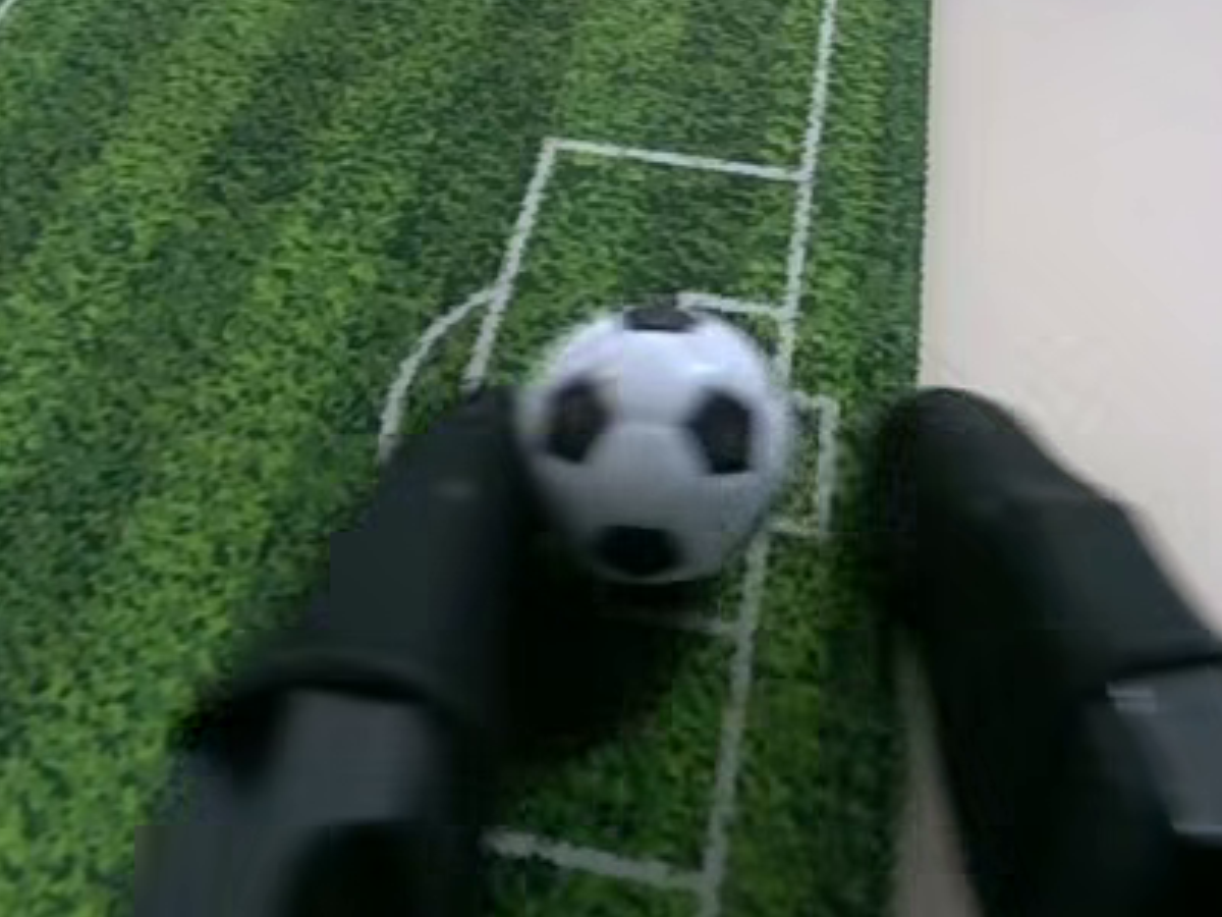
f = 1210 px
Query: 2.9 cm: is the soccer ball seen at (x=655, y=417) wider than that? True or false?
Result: false
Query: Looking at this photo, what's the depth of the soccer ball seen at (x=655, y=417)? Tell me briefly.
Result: That's 8.2 cm.
